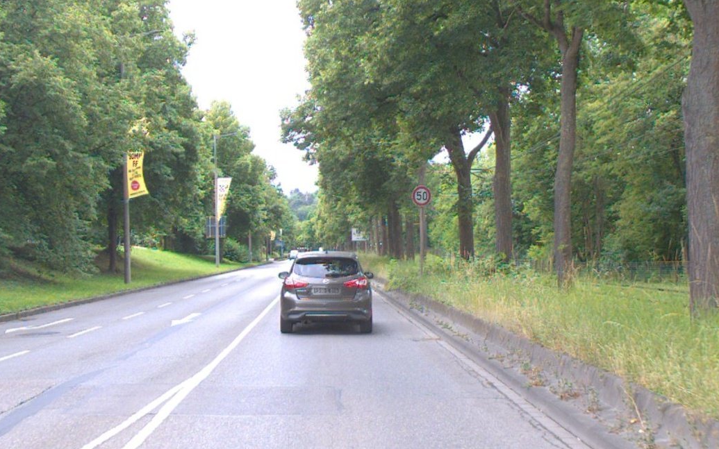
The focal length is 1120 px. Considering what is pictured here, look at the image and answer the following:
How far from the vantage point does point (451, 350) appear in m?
17.6

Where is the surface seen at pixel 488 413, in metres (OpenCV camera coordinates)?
(1.25, 1.74, 10.82)

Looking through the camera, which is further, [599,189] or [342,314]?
[599,189]

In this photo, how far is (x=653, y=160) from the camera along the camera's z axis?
54.4 m

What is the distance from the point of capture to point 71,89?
1555 inches

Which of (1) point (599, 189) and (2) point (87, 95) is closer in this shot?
(2) point (87, 95)

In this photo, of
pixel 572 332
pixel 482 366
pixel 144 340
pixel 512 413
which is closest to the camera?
pixel 512 413

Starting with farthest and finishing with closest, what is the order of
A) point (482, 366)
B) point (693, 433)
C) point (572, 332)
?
point (482, 366), point (572, 332), point (693, 433)

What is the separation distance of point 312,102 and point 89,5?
46.5 ft

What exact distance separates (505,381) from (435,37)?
2175 cm

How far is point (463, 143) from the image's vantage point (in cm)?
3765

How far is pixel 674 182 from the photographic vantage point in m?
58.2

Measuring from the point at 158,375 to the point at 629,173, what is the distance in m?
57.1

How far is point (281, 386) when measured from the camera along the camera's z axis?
13.0 meters

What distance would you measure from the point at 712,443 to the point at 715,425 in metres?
0.33

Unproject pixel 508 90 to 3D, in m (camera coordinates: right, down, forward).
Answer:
(3.84, -3.29, 29.06)

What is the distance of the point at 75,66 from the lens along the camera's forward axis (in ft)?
135

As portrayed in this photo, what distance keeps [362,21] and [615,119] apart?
110ft

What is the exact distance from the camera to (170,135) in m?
57.8

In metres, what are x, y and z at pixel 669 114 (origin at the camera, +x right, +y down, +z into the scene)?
(14.52, -4.92, 52.80)

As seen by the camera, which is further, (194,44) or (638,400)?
(194,44)

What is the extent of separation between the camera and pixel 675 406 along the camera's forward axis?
859 cm

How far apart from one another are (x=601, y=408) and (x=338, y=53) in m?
21.5
